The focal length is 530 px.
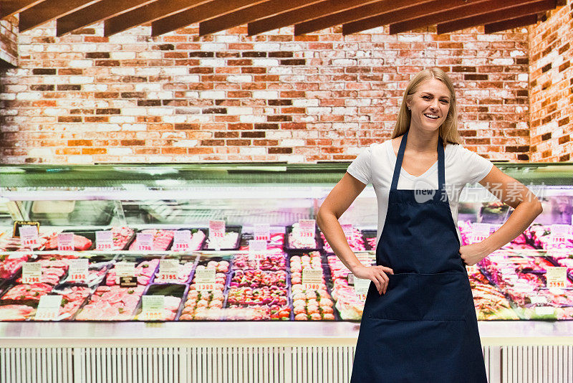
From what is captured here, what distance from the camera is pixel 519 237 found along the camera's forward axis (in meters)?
3.35

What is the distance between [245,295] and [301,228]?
0.53 m

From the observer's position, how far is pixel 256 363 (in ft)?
9.16

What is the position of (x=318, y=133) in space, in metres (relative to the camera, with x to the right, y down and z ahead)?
(0.29, -0.53, 4.81)

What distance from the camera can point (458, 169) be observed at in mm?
1862

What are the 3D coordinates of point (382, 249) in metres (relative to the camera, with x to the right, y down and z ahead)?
(0.33, 0.20, 1.85)

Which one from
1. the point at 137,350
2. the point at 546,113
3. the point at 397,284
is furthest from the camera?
the point at 546,113

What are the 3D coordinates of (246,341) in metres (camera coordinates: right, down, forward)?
(-0.21, 0.78, 2.75)

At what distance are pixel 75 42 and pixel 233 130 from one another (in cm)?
162

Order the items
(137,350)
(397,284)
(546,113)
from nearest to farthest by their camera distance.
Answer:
(397,284), (137,350), (546,113)

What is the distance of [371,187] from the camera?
3.03 metres

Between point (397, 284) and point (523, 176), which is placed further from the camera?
point (523, 176)

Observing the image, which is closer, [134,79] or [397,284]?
[397,284]

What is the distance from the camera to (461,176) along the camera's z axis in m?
1.86

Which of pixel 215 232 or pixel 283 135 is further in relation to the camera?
pixel 283 135

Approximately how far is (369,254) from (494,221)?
813 mm

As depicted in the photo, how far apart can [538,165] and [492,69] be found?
7.55 ft

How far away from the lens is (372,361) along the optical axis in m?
1.76

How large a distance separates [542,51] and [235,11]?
2.66 meters

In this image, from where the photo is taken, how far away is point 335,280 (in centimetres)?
313

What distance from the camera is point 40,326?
2826mm

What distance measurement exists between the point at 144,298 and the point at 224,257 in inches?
20.8

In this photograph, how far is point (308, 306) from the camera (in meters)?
2.95
